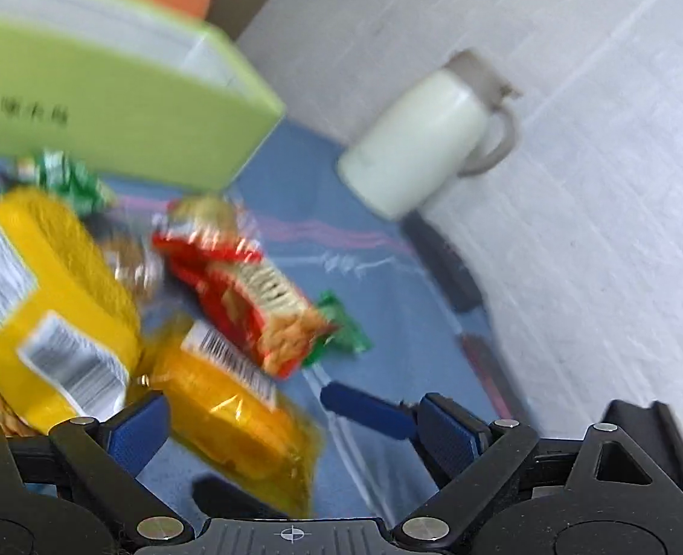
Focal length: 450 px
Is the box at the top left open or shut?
The box is open at the top, showing its pale inside.
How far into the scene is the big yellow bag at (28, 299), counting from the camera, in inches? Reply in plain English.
5.0 in.
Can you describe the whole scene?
A black gripper reaches over a blue surface scattered with snack packets in yellow, orange, red and green. A light green box stands at the top left, and a pale jug with a grey-brown lid and handle stands farther back near a white wall or floor. The view is tilted and a little blurry.
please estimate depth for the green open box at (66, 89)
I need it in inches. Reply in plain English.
About 8.2 in.
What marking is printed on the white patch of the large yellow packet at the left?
It has a barcode made of dark lines.
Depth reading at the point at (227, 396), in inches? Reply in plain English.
Depth: 7.6 in.
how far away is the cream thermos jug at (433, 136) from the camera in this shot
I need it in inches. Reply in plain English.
It's 22.3 in away.
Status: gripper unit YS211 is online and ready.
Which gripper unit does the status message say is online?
Unit YS211
